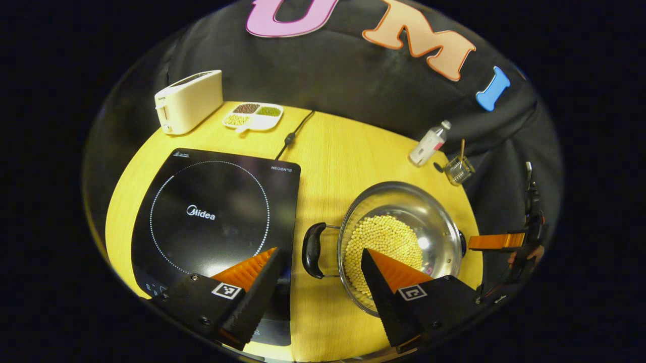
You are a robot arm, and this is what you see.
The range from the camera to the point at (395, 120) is 19.3 in.
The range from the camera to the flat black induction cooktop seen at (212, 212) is 6.9 in.
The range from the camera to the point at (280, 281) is 5.9 in.
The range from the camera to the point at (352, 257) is 9.0 in.
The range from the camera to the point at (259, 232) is 7.1 in.
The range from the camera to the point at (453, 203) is 15.5 in.
